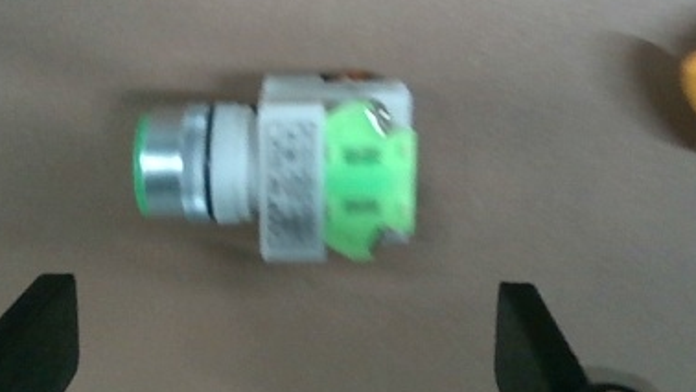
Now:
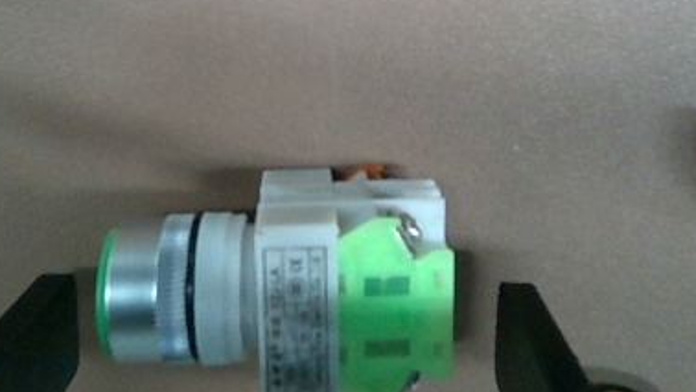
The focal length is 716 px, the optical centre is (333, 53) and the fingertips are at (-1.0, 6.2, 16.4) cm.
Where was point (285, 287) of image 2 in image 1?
[283, 155]
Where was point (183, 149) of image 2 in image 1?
[201, 56]
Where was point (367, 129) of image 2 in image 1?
[351, 41]
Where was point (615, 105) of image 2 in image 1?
[555, 29]
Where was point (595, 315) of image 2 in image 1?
[537, 206]
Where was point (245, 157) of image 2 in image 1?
[251, 63]
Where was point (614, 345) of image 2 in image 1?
[552, 231]
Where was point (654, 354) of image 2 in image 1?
[586, 241]
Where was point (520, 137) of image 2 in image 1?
[475, 52]
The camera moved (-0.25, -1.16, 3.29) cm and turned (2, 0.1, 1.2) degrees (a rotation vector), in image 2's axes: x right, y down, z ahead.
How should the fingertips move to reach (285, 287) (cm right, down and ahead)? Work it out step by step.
Same point in image 1: (283, 155)
Lens distortion: small
With the camera's turn undone = (283, 155) rotated by (-2, -0.1, -1.2) degrees = (284, 182)
Disparity in y = 182 − 287 = -105 px
Pixels from centre = 182 − 53 = 129 px
Depth = (focal length × move down − pixels from centre × move ahead) / disparity = (716 × (-1.16) − 129 × 3.29) / (-105) = (-830.56 − 424.41) / (-105) = -1254.97 / (-105) = 12.0 cm
Right of the camera = (x − centre x) × depth / focal length = (285 − 333) × 12.0 / 716 = -0.8 cm
Down from the camera = (y − centre y) × depth / focal length = (287 − 53) × 12.0 / 716 = 3.9 cm
From the fingertips = (right, down, depth) − fingertips = (-0.8, 3.9, 12.0) − (-1.0, 6.2, 16.4) = (0.2, -2.3, -4.4) cm
Is that point where the fingertips would close? no
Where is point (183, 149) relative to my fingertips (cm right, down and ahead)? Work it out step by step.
Same point in image 1: (201, 56)
Lens distortion: small
With the camera's turn undone = (201, 56) rotated by (-2, -0.1, -1.2) degrees = (200, 84)
Disparity in y = 84 − 149 = -65 px
Pixels from centre = 84 − 53 = 31 px
Depth = (focal length × move down − pixels from centre × move ahead) / disparity = (716 × (-1.16) − 31 × 3.29) / (-65) = (-830.56 − 101.99) / (-65) = -932.55 / (-65) = 14.3 cm
Right of the camera = (x − centre x) × depth / focal length = (183 − 333) × 14.3 / 716 = -3.0 cm
Down from the camera = (y − centre y) × depth / focal length = (149 − 53) × 14.3 / 716 = 1.9 cm
From the fingertips = (right, down, depth) − fingertips = (-3.0, 1.9, 14.3) − (-1.0, 6.2, 16.4) = (-2.0, -4.3, -2.1) cm
Is that point where the fingertips would close? no
